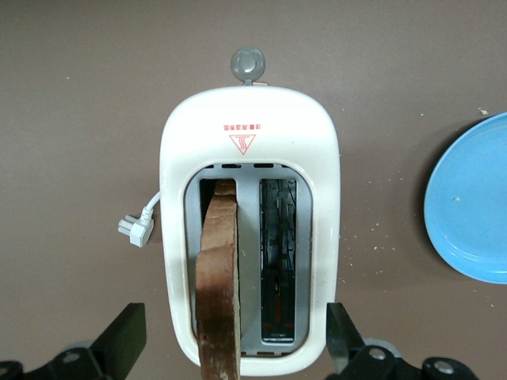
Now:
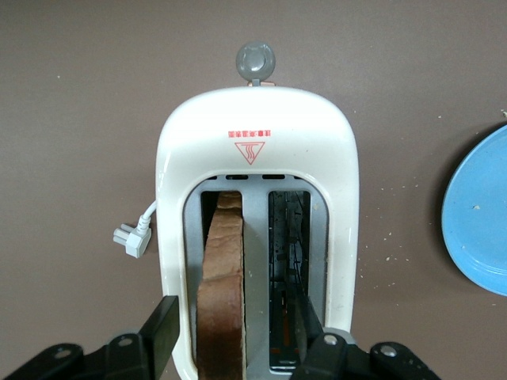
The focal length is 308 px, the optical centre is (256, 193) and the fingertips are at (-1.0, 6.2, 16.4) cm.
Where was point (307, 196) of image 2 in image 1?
[295, 185]
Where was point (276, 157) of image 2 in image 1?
[266, 148]
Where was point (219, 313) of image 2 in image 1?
[215, 275]
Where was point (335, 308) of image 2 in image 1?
[319, 283]
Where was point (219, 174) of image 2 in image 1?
[215, 163]
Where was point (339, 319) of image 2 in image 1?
[323, 293]
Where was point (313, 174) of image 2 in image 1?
[298, 163]
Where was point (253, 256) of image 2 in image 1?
[246, 236]
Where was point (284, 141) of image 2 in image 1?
[273, 133]
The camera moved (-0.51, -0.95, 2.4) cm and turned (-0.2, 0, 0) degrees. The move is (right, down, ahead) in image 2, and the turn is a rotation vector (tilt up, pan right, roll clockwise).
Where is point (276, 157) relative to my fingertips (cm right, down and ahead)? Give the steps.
Same point in image 1: (266, 148)
Lens distortion: small
Without the rotation = (266, 148) rotated by (0.2, 0, 0) degrees = (266, 147)
Disparity in x = 266 - 276 = -10 px
Pixels from centre = 266 - 256 = 10 px
Depth = (focal length * move right - pixels from centre * move ahead) / disparity = (308 * (-0.51) - 10 * 2.4) / (-10) = (-157.08 - 24) / (-10) = -181.08 / (-10) = 18.1 cm
Right of the camera = (x - centre x) * depth / focal length = (276 - 256) * 18.1 / 308 = 1.2 cm
Down from the camera = (y - centre y) * depth / focal length = (157 - 193) * 18.1 / 308 = -2.1 cm
Offset = (right, down, depth) - fingertips = (1.2, -2.1, 18.1) - (-1.0, 6.2, 16.4) = (2.2, -8.3, 1.7) cm
Between the fingers? no
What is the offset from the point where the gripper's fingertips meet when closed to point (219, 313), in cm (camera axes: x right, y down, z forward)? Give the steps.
Same point in image 1: (215, 275)
Lens distortion: small
Without the rotation = (215, 275) rotated by (0.2, 0, 0) degrees = (215, 274)
Disparity in y = 274 - 313 = -39 px
Pixels from centre = 274 - 193 = 81 px
Depth = (focal length * move down - pixels from centre * move ahead) / disparity = (308 * (-0.95) - 81 * 2.4) / (-39) = (-292.6 - 194.4) / (-39) = -487 / (-39) = 12.5 cm
Right of the camera = (x - centre x) * depth / focal length = (219 - 256) * 12.5 / 308 = -1.5 cm
Down from the camera = (y - centre y) * depth / focal length = (313 - 193) * 12.5 / 308 = 4.9 cm
Offset = (right, down, depth) - fingertips = (-1.5, 4.9, 12.5) - (-1.0, 6.2, 16.4) = (-0.5, -1.3, -3.9) cm
Between the fingers? maybe
